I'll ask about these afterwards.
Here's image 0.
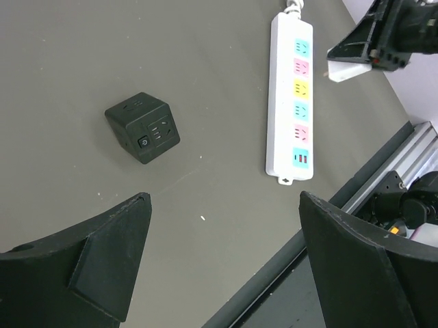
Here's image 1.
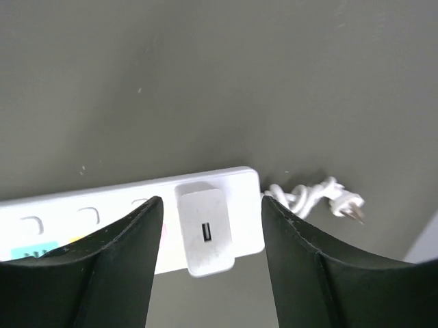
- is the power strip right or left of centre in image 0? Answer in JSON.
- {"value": "right"}
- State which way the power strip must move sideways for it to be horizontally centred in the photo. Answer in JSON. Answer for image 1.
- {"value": "right"}
